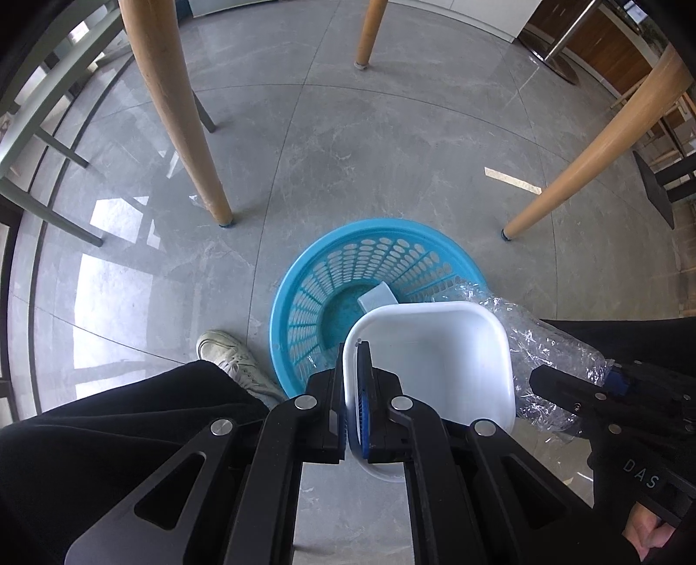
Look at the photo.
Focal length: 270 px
- Which of the surface at <303, 342> or the surface at <349, 409> is the shorter distance from the camera? Format: JSON
- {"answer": "surface at <349, 409>"}
- Between the surface at <286, 90> and the surface at <303, 342>, what's the distance? Answer in cm. Format: JSON
- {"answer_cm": 68.3}
- What's the camera depth reading for the surface at <457, 281>? Answer in cm. Format: JSON
- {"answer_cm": 33.0}
